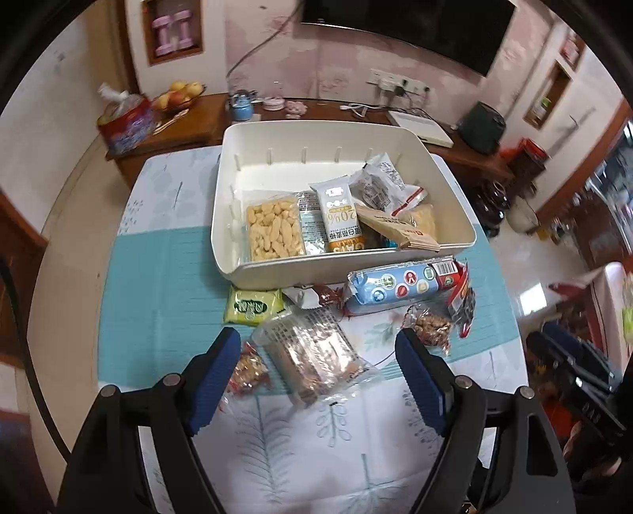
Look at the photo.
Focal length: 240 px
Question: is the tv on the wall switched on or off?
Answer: it looks switched off, since the screen is dark.

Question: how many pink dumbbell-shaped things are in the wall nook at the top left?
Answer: two

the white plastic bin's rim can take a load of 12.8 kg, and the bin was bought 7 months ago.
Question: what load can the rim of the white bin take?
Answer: the rim can take a load of 12.8 kg.

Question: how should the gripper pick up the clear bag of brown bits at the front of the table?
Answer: gently, without tearing the plastic

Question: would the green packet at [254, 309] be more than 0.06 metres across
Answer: no

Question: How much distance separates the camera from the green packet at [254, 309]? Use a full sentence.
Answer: Relative to the camera, the green packet at [254, 309] sits at a depth of 0.269 metres.

